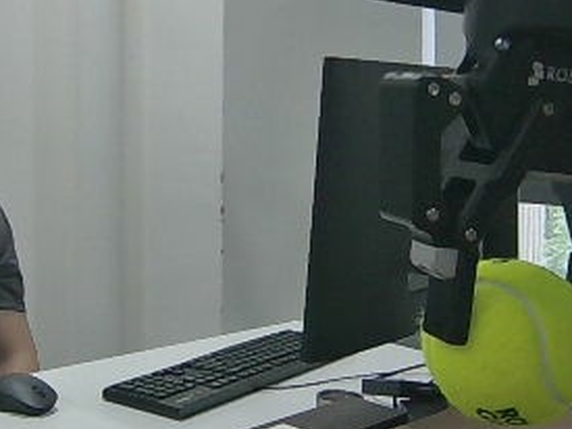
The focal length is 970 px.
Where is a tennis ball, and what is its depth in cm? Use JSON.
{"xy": [525, 363], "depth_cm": 35.6}
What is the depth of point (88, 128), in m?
2.554
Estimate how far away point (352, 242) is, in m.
1.034
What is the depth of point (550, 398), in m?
0.357
